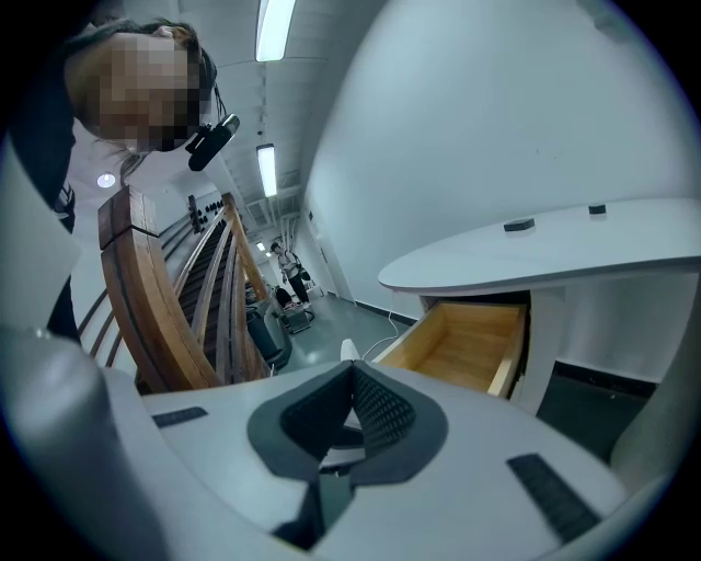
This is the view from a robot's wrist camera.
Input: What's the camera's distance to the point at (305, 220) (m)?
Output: Approx. 3.472 m
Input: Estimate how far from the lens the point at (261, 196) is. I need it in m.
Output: Approx. 2.697 m
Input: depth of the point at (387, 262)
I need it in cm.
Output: Approx. 149.9 cm
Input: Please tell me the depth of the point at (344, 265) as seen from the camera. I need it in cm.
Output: Approx. 251.5 cm
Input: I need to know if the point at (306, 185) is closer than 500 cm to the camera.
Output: Yes
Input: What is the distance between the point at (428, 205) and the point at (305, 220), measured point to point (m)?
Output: Approx. 3.154 m
